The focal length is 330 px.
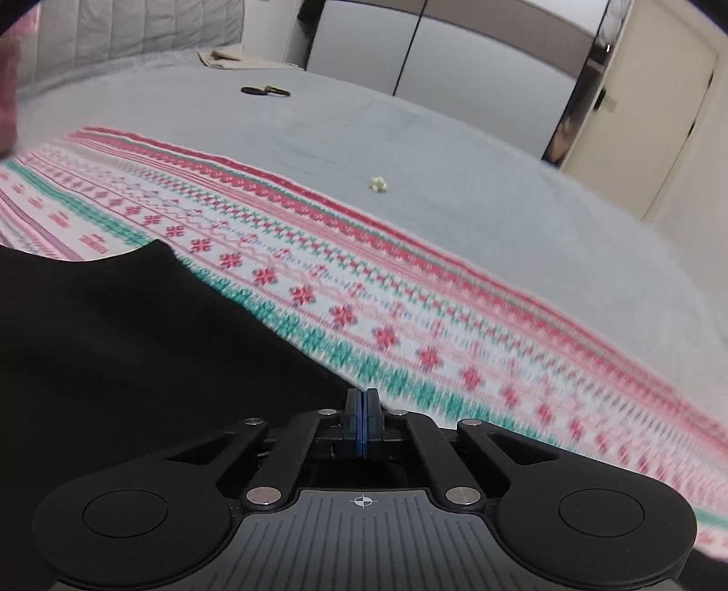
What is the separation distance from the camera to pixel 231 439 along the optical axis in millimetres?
79

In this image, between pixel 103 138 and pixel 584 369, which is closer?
pixel 584 369

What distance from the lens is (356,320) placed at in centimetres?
19.0

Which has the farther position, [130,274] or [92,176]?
[92,176]

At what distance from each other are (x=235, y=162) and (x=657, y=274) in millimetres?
760

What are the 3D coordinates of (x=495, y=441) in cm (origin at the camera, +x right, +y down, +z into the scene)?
(3.4, 3.3, 8.2)

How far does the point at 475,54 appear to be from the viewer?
119.1 cm

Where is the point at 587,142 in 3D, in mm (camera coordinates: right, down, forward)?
(1136, -902, 1322)

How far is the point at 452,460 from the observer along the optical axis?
70mm

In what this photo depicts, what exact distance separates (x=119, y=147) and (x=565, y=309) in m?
0.499

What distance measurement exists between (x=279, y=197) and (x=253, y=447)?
232mm

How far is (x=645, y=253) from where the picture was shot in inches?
22.94

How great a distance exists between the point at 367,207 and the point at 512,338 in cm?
16.4

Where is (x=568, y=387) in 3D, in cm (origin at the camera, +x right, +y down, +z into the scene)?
(13.8, 4.8, 20.1)

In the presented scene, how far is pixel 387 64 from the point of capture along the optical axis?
1381 mm

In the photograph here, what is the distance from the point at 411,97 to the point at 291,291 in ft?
5.461

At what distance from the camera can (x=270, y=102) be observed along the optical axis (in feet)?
1.674

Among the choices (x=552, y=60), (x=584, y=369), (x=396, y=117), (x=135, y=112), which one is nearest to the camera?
(x=584, y=369)

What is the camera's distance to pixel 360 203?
293mm

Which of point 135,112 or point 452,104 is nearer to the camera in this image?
point 135,112

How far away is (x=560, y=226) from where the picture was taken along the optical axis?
443mm

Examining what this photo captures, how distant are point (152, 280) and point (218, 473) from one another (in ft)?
0.492

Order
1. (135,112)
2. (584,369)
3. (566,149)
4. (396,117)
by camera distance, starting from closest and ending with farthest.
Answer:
(584,369), (135,112), (396,117), (566,149)
